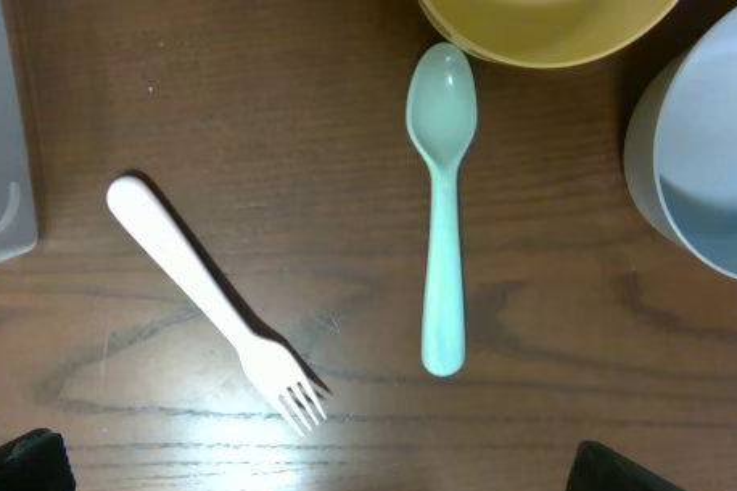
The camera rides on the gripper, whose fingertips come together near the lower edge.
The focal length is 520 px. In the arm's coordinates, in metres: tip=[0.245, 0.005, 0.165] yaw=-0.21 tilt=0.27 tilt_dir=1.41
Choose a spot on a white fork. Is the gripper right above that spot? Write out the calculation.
White fork: at (274, 371)
Where the gripper would land: (317, 301)
Gap right in the picture ≈ -0.023 m
Gap up in the picture ≈ -0.037 m
Picture right, in the arm's axes = (cos(yaw), sin(yaw)) = (cos(-0.21), sin(-0.21)) = (0.978, -0.208)
Picture up, in the arm's axes = (-sin(yaw), cos(yaw)) = (0.208, 0.978)
Move = gap right * picture right + gap up * picture up = -0.023 * (0.978, -0.208) + (-0.037) * (0.208, 0.978) = (-0.030, -0.031) m
Target = tip + move = (0.245, 0.005) + (-0.030, -0.031) = (0.215, -0.026) m
Length of the move = sqrt((-0.030)^2 + (-0.031)^2) = 0.043 m
Lined up (within 0.02 m)? 0.043 >= 0.02, so no
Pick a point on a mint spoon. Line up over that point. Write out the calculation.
Mint spoon: at (441, 90)
Where the gripper would land: (317, 301)
Gap right in the picture ≈ 0.057 m
Gap up in the picture ≈ 0.102 m
Picture right, in the arm's axes = (cos(yaw), sin(yaw)) = (cos(-0.21), sin(-0.21)) = (0.978, -0.208)
Picture up, in the arm's axes = (-sin(yaw), cos(yaw)) = (0.208, 0.978)
Move = gap right * picture right + gap up * picture up = 0.057 * (0.978, -0.208) + 0.102 * (0.208, 0.978) = (0.077, 0.088) m
Target = tip + move = (0.245, 0.005) + (0.077, 0.088) = (0.322, 0.093) m
Length of the move = sqrt(0.077^2 + 0.088^2) = 0.117 m
Lined up before moving (within 0.02 m)? 0.117 >= 0.02, so no
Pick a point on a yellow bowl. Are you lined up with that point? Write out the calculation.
Yellow bowl: at (520, 33)
Where the gripper would land: (317, 301)
Gap right in the picture ≈ 0.092 m
Gap up in the picture ≈ 0.127 m
Picture right, in the arm's axes = (cos(yaw), sin(yaw)) = (cos(-0.21), sin(-0.21)) = (0.978, -0.208)
Picture up, in the arm's axes = (-sin(yaw), cos(yaw)) = (0.208, 0.978)
Move = gap right * picture right + gap up * picture up = 0.092 * (0.978, -0.208) + 0.127 * (0.208, 0.978) = (0.116, 0.105) m
Target = tip + move = (0.245, 0.005) + (0.116, 0.105) = (0.361, 0.110) m
Length of the move = sqrt(0.116^2 + 0.105^2) = 0.156 m
Lined up (within 0.02 m)? 0.156 >= 0.02, so no
